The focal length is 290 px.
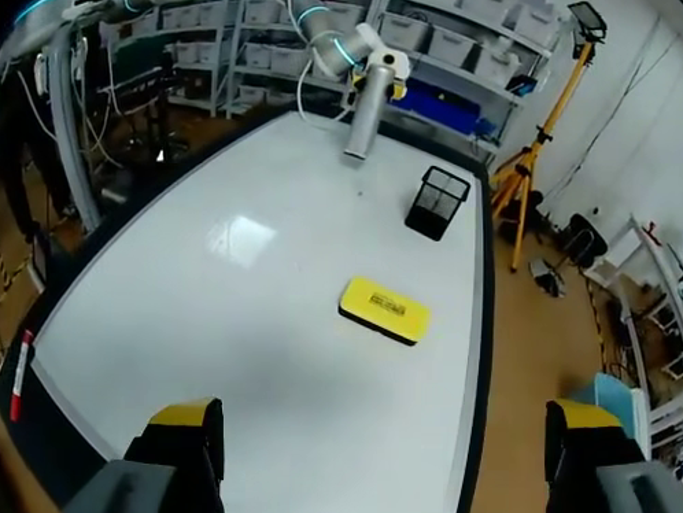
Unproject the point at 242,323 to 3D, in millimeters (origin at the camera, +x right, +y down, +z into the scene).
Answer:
(-121, 77, 326)

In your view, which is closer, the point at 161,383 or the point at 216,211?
the point at 161,383

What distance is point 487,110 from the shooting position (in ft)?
6.373

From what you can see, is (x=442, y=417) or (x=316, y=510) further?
(x=442, y=417)

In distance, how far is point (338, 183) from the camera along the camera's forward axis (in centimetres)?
55.9

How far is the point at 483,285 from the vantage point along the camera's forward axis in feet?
1.439

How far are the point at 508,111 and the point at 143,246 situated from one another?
2.504 m

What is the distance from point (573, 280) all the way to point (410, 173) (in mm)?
2115

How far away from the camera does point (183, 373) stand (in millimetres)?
268

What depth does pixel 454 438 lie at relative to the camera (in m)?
0.263

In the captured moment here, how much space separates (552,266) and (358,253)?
211.0cm

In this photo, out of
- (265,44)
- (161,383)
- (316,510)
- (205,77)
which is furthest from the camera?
(205,77)

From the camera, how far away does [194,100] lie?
7.956 ft

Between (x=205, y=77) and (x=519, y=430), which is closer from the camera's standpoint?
(x=519, y=430)

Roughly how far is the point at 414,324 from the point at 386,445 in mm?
148

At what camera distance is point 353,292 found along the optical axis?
355 millimetres

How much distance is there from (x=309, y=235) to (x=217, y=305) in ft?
0.584

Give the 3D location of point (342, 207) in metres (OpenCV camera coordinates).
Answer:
(0.000, -0.085, 0.504)

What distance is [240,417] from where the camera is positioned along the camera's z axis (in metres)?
0.250

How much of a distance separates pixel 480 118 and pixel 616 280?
1922mm

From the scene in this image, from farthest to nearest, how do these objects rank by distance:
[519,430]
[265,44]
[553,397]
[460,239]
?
[265,44], [553,397], [519,430], [460,239]

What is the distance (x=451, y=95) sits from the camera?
1892 mm

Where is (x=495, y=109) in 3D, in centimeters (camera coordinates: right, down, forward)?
(120.2, -124.9, 190.2)
